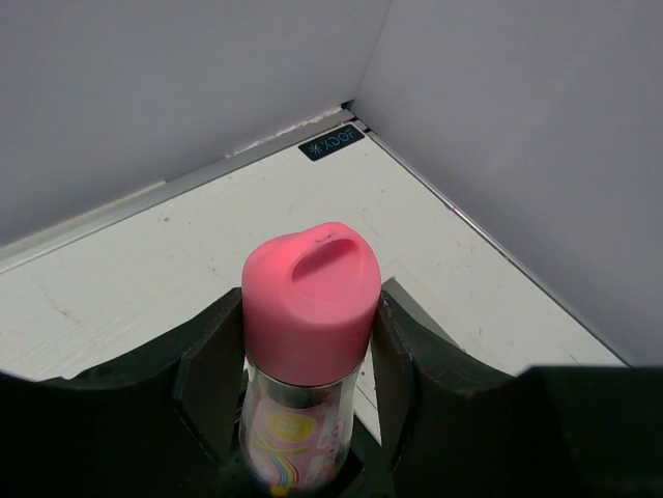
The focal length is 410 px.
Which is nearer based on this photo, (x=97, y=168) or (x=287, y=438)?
(x=287, y=438)

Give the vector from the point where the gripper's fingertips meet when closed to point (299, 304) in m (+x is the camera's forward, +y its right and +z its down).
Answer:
(-0.032, -0.001, -0.002)

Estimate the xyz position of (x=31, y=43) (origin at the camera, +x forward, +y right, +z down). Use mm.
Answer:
(281, -204, -146)

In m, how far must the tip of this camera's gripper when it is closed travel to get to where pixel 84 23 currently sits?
0.291

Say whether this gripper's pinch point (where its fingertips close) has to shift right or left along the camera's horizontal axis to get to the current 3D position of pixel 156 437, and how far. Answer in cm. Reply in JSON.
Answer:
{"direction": "left", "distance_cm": 2.3}

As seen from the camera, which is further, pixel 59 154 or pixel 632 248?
pixel 632 248

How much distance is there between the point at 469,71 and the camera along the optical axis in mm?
512

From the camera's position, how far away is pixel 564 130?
469 millimetres

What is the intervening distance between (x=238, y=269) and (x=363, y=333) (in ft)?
1.035

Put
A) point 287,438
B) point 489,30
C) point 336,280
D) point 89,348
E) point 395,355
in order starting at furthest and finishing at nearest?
point 489,30 → point 89,348 → point 287,438 → point 336,280 → point 395,355

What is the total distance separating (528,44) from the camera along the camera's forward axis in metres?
0.453

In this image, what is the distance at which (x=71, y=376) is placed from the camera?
1.084 ft

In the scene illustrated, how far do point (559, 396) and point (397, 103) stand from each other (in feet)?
2.064

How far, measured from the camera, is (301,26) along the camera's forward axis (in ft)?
1.497

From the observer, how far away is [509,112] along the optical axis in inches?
19.80

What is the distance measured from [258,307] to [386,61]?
1.848 feet

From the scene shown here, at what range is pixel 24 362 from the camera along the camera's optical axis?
12.88 inches

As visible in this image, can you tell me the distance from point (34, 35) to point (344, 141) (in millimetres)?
380

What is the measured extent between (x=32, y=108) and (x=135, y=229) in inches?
5.59

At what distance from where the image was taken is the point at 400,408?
3.29 inches

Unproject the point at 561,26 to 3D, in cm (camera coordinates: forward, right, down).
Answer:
(42.5, 25.2, -23.9)

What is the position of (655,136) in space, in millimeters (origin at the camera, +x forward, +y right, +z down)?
(414, 342, -120)

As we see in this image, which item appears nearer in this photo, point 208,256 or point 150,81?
point 150,81

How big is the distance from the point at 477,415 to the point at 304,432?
0.111m

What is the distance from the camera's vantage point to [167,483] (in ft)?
0.251

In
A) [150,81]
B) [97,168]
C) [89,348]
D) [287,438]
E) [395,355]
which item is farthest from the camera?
[97,168]

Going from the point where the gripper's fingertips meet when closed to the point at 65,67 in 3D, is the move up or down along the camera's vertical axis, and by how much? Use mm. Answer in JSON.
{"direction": "up", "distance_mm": 158}
